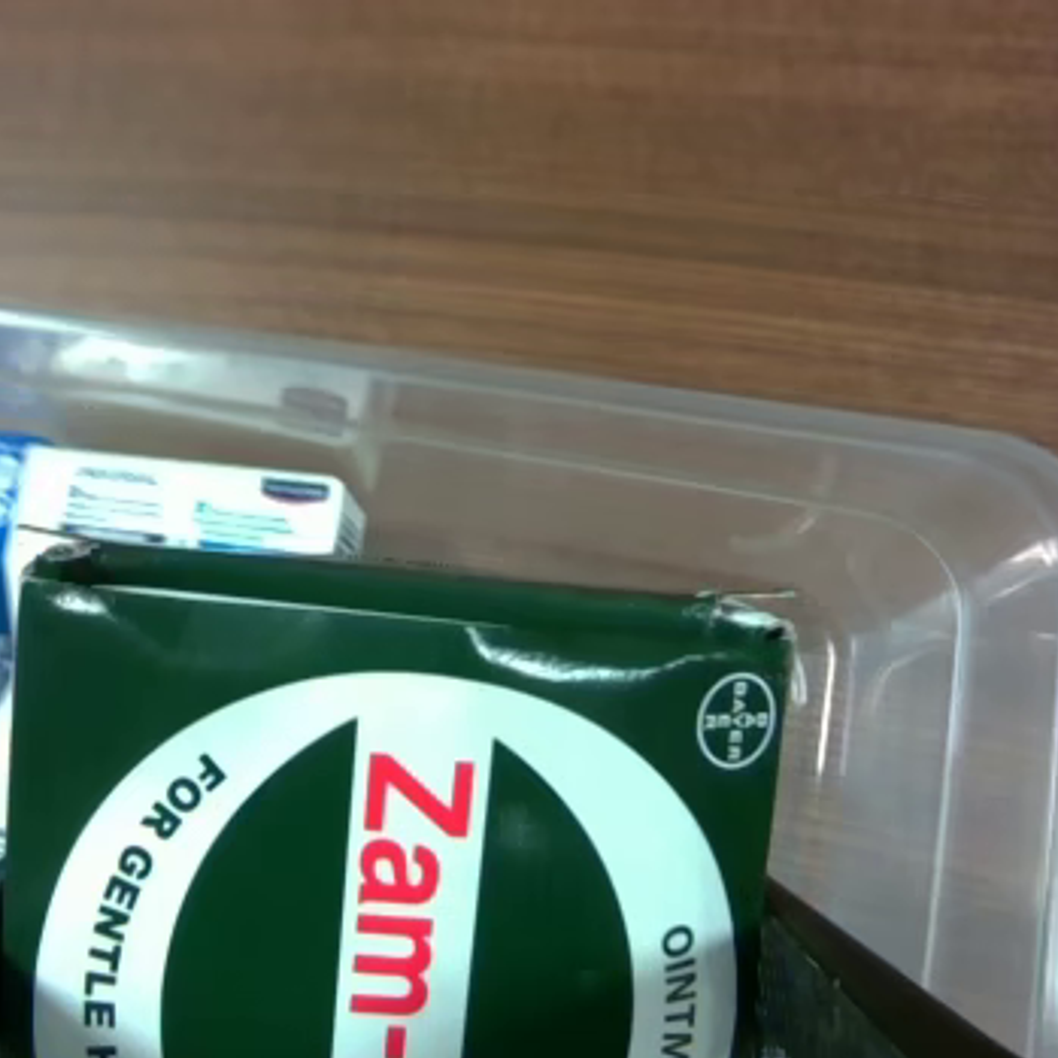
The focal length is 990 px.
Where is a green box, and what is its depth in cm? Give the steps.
Location: (395, 783)
Endpoints: (10, 812), (764, 863)
Span in the image = √((764 − 10)² + (863 − 812)²) = 756 px
True span ≈ 5.8 cm
Distance from the camera = focal length × true span ÷ span in the image = 990 × 5.8 ÷ 756 = 7.6 cm
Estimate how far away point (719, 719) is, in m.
0.075
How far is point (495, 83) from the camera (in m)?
0.289
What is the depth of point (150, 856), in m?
0.074
